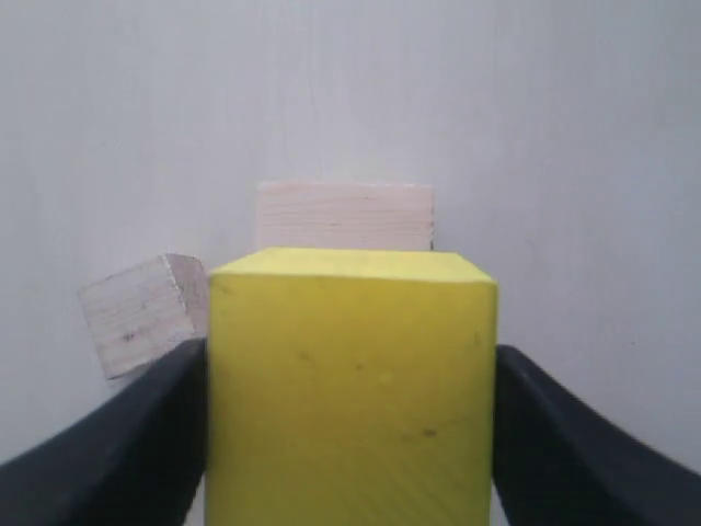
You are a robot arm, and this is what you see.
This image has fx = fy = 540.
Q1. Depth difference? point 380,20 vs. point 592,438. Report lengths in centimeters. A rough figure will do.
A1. 25cm

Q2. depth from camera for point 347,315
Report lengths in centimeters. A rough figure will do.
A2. 11cm

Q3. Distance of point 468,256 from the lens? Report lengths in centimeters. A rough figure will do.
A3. 31cm

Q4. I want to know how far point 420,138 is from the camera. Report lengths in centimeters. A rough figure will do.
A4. 32cm

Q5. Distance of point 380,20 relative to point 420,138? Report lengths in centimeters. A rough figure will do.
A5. 8cm

